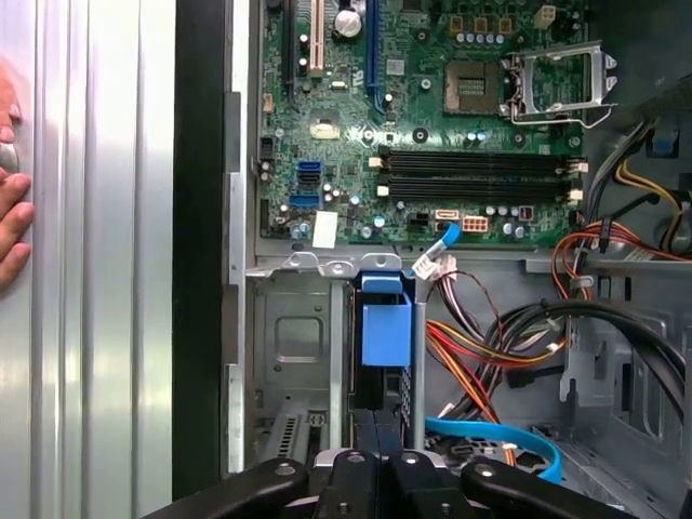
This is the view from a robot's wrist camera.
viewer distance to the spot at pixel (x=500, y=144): 33 cm
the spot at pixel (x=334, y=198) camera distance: 33 cm
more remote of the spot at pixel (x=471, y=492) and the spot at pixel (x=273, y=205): the spot at pixel (x=273, y=205)
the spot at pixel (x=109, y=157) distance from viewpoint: 34 cm
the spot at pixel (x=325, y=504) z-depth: 9 cm
